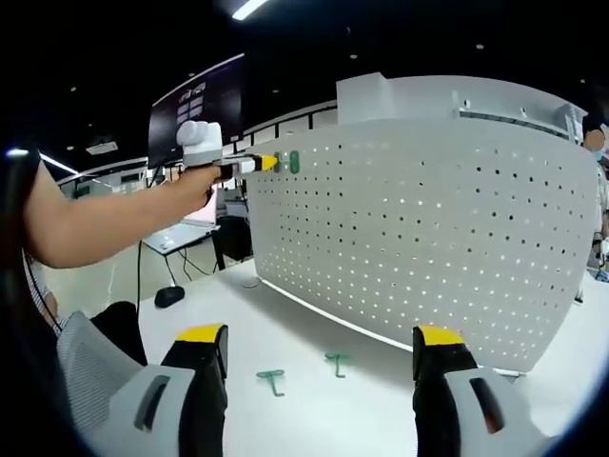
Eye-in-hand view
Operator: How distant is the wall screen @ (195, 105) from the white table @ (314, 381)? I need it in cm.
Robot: Roughly 89.5 centimeters
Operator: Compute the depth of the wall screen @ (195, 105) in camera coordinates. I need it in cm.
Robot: Roughly 54.0 centimeters
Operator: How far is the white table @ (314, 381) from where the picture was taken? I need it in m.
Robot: Roughly 0.250 meters
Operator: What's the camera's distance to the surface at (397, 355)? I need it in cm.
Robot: Roughly 28.4 centimeters
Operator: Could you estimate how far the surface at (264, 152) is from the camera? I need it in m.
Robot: Roughly 0.414 meters
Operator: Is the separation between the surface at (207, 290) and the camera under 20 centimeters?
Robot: No
